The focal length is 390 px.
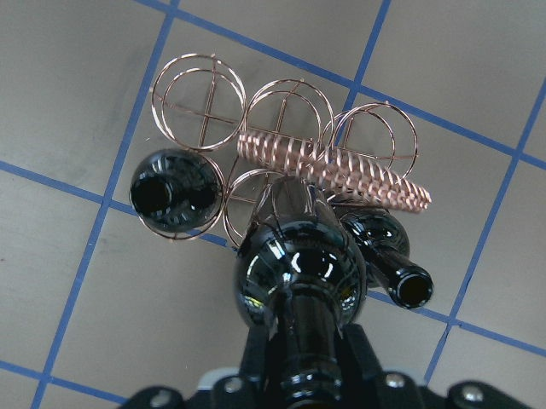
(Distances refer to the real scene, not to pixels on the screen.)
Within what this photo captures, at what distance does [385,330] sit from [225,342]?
8.36 inches

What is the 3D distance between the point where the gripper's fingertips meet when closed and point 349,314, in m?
0.030

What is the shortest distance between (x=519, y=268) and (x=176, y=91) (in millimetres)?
507

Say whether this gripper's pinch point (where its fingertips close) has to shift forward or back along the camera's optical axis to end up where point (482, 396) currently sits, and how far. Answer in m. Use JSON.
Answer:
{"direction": "back", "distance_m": 0.058}

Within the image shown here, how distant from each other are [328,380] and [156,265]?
41.6 cm

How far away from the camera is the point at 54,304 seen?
1.594 ft

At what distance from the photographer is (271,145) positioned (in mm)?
334

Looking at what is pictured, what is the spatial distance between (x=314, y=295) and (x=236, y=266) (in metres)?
0.052

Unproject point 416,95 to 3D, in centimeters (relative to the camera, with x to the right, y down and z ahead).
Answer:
(17.5, -13.5, 49.7)

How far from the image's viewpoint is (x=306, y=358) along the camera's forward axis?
11.9 centimetres

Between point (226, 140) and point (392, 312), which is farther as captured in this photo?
point (392, 312)

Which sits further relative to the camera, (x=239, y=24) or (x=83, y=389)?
(x=83, y=389)

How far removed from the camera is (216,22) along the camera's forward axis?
1.527 ft

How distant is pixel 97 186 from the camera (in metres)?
0.474

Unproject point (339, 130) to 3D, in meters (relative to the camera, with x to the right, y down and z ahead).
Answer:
(0.078, -0.090, 0.494)

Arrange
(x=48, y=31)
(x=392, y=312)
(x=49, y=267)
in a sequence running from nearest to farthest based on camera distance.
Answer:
(x=48, y=31) < (x=49, y=267) < (x=392, y=312)

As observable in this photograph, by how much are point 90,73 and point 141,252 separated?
0.723 feet

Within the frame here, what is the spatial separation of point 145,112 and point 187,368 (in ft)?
1.077

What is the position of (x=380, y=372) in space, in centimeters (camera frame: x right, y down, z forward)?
(3.1, 5.1, 11.7)

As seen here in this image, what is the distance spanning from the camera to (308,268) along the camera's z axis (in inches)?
6.89

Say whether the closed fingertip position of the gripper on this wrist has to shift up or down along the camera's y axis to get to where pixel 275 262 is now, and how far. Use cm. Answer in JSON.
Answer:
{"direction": "up", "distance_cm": 3.3}

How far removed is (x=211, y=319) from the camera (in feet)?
1.659

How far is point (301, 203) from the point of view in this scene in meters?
0.234

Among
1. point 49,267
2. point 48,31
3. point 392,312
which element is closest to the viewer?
point 48,31

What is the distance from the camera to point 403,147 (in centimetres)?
50.4

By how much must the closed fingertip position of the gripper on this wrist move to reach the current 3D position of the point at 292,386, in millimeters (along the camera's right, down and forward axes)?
(-7, -9, -50)

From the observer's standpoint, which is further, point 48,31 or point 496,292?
point 496,292
